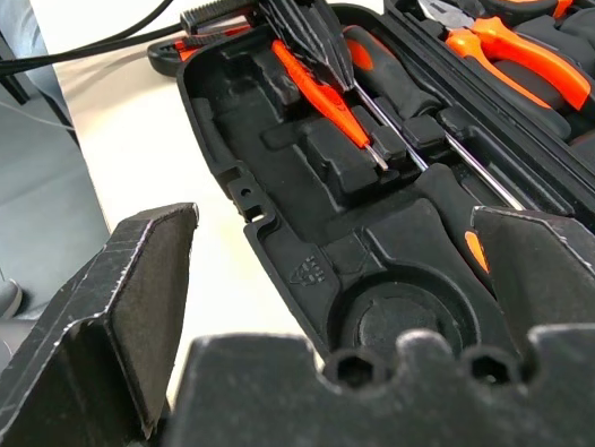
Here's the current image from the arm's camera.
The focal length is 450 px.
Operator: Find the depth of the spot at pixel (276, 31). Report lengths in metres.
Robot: About 0.275 metres from the camera.
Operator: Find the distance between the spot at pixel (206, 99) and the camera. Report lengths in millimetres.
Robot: That's 271 millimetres.
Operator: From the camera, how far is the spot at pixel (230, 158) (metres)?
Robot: It's roughly 0.230 metres from the lens.
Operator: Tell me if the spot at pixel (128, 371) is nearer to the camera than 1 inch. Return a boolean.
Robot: False
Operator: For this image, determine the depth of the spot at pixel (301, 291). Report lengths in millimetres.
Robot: Maybe 190 millimetres.
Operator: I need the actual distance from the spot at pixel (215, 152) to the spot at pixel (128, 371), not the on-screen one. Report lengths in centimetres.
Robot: About 17.9 centimetres apart.
